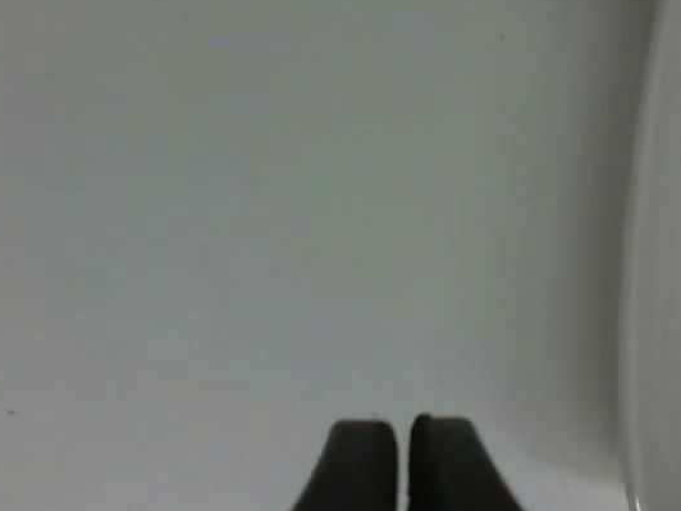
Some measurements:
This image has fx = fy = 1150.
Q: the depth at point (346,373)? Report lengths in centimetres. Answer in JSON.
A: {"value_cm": 22.5}
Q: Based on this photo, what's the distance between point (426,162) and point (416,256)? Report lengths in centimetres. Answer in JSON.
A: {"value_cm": 1.9}
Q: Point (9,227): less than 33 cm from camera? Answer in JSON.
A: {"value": true}
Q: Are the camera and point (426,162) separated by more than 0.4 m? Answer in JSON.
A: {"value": false}
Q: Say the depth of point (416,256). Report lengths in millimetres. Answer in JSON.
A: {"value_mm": 224}
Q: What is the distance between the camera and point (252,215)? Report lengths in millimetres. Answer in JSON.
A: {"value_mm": 210}
